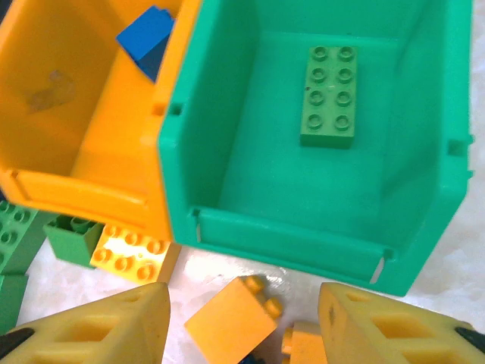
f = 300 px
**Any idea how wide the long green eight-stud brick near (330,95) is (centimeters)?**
Around 3.0 centimeters

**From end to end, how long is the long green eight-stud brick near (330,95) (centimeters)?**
Around 6.6 centimeters

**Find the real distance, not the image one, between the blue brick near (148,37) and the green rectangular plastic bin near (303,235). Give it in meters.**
Around 0.172 meters

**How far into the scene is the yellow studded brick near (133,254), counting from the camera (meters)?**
Around 0.183 meters

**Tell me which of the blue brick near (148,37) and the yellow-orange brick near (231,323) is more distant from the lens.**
The blue brick

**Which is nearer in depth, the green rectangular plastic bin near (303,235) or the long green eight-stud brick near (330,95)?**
The green rectangular plastic bin

